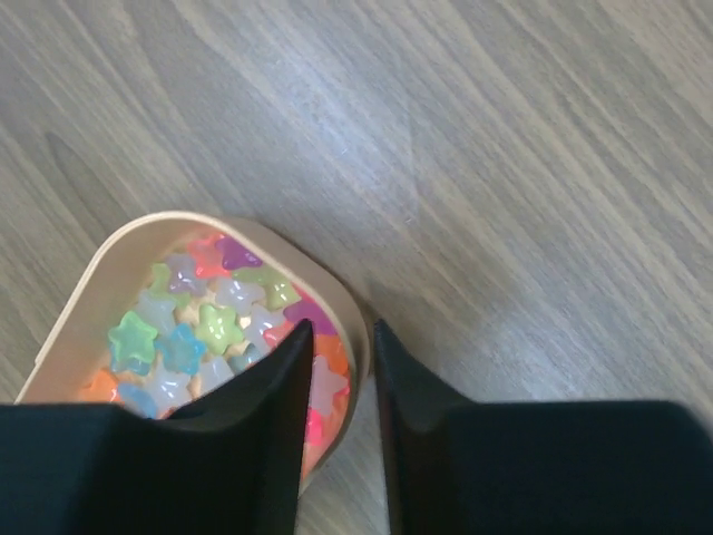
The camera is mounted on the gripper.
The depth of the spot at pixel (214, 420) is 0.068 meters.
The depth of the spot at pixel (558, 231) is 0.160 meters.
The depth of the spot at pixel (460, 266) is 0.168 meters.
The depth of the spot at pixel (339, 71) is 0.167 meters.
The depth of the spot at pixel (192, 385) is 0.182 meters.
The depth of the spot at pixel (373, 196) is 0.170 meters.
